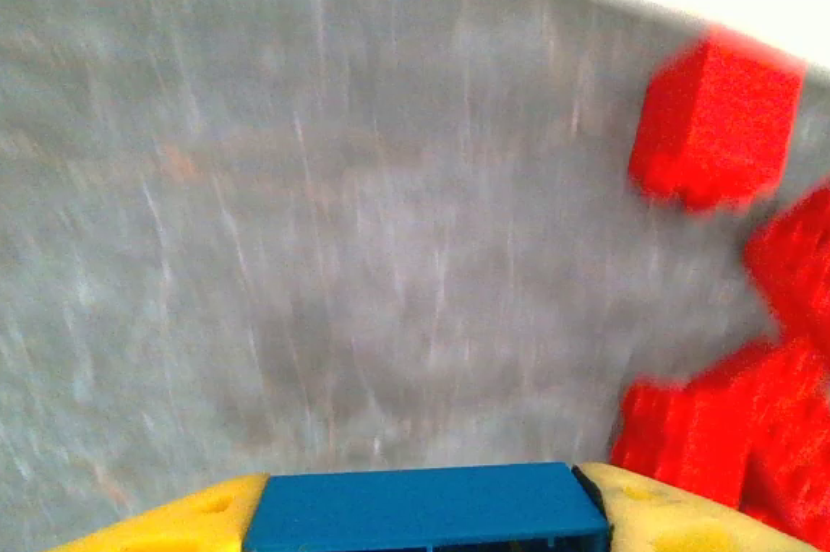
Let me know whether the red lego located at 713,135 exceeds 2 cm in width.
yes

